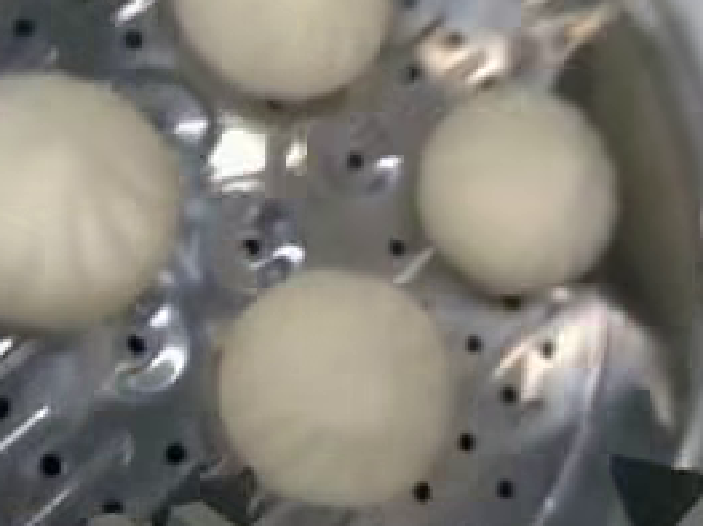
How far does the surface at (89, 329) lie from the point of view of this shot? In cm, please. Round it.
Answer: ~28 centimetres
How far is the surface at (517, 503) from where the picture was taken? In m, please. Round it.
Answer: ~0.31 metres
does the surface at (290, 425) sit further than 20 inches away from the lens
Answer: no
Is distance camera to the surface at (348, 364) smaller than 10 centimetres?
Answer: no
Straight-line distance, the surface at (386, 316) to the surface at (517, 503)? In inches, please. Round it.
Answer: ~4 inches
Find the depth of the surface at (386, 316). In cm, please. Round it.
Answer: ~27 centimetres
